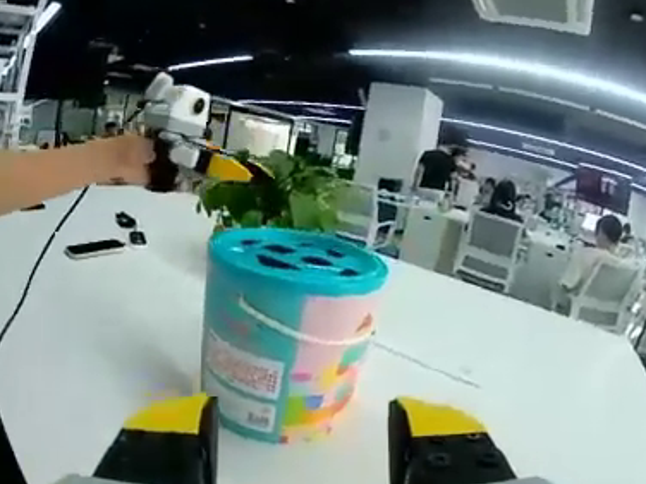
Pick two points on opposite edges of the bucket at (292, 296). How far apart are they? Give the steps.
Actual size ≈ 17.5 cm
Edge pixels: (203, 330), (367, 341)
Size in pixels = √((367 - 203)² + (341 - 330)²) = 164 px
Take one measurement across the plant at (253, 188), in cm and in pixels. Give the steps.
Actual size ≈ 30.7 cm
Edge pixels: (204, 186), (334, 192)
Size in pixels = √((334 - 204)² + (192 - 186)²) = 130 px
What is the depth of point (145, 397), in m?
0.394
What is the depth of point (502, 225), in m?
2.351
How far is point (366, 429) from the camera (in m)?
0.400
